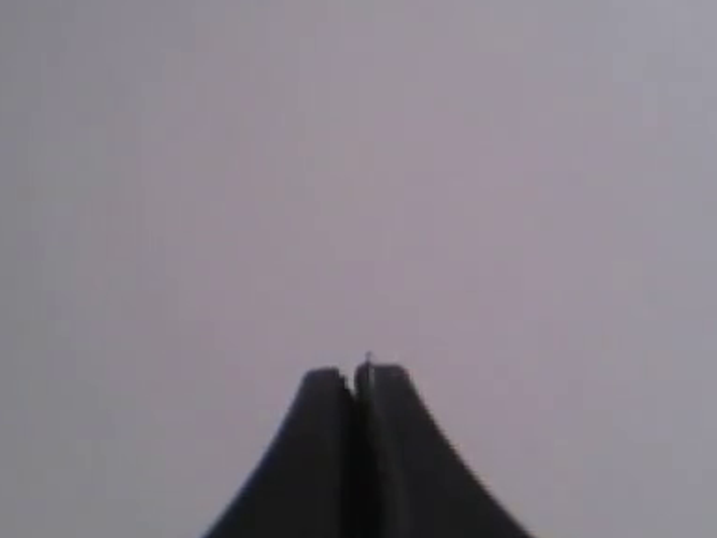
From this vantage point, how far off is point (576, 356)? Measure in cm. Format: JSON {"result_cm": 58.6}
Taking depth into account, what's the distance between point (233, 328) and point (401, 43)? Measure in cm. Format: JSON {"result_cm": 21.1}
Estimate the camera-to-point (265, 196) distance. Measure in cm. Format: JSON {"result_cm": 58.2}
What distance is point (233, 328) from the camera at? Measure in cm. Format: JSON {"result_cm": 59.4}
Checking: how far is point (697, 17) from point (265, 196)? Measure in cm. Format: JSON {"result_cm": 28.7}
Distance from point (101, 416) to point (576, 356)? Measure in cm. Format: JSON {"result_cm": 30.7}
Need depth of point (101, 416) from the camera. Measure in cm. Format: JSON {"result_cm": 60.7}
